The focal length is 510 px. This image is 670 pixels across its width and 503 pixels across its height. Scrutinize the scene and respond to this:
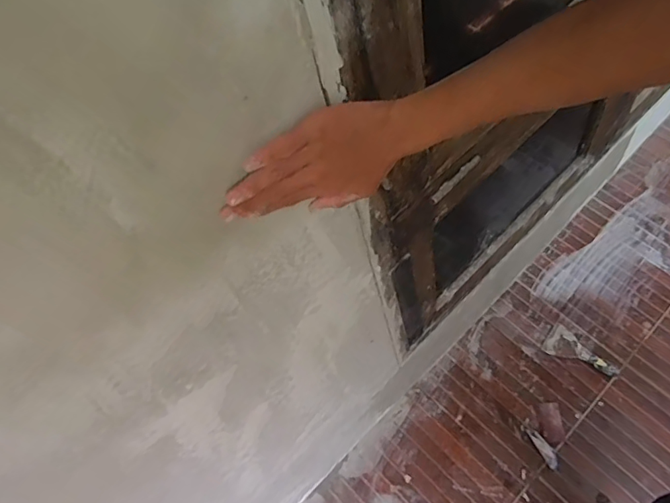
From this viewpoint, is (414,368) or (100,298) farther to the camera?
(414,368)

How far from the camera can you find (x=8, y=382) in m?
0.43

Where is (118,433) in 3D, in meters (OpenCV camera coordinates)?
(-0.226, 0.193, 0.565)

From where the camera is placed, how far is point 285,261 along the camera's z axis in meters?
0.58

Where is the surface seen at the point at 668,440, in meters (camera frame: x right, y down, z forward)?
(0.842, 0.477, 1.186)

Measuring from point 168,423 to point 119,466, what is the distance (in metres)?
0.07

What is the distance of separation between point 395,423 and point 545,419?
393 mm

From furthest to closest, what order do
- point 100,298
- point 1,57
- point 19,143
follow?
point 100,298 → point 19,143 → point 1,57

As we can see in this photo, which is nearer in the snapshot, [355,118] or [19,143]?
[19,143]

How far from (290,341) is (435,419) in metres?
0.76

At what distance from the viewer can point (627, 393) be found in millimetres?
1255

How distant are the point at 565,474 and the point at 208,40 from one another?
50.44 inches

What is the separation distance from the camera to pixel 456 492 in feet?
4.07

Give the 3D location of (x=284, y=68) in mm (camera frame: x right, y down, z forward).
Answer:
(-37, -143, 410)

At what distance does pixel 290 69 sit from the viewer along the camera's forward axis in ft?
1.36

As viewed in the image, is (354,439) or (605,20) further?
(354,439)

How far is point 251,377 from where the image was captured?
2.296 feet

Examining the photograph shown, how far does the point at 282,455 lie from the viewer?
38.26 inches

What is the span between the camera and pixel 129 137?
36.7 centimetres

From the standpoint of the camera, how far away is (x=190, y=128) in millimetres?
392

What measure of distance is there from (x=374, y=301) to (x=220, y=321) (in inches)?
12.54

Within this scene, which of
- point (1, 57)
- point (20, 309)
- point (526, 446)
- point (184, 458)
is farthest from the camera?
point (526, 446)

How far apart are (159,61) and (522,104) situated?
0.833 ft
